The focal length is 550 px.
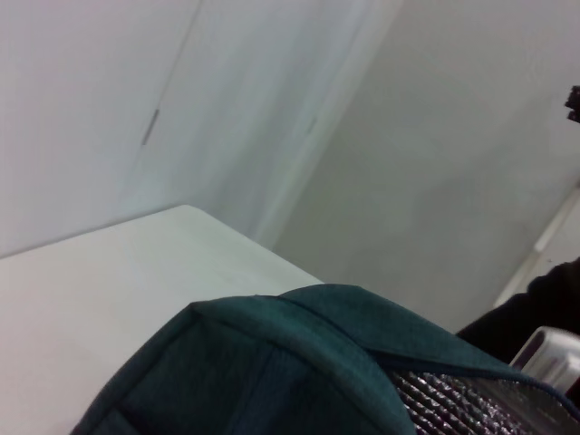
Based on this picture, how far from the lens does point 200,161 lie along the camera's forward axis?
2.469 feet

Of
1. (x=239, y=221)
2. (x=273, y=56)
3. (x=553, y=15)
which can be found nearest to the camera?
(x=273, y=56)

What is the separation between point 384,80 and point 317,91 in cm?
44.2

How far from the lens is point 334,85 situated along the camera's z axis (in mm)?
1226

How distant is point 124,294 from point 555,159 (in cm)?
128.2

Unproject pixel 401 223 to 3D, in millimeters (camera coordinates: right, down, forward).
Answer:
(332, 9, 1560)

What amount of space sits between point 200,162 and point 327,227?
2.948ft

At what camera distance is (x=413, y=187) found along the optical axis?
153.1 cm

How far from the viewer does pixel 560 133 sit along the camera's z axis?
4.690ft

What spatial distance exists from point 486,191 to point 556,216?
0.20 m

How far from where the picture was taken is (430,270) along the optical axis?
5.161 ft

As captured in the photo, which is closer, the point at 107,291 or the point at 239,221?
the point at 107,291

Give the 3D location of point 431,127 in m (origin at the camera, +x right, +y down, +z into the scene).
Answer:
(0.395, -0.249, 1.486)

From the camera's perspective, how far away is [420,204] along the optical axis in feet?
5.04

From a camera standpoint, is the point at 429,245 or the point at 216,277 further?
the point at 429,245

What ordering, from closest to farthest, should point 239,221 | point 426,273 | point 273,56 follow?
point 273,56 < point 239,221 < point 426,273

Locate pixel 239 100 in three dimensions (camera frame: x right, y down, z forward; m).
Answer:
(-0.061, -0.165, 0.760)

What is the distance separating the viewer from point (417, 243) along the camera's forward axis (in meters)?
1.56

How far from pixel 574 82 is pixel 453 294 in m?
0.64

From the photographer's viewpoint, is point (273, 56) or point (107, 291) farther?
point (273, 56)

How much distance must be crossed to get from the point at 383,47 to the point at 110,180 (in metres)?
1.09

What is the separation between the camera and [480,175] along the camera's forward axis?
1.49 metres

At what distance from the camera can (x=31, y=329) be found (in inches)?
16.30
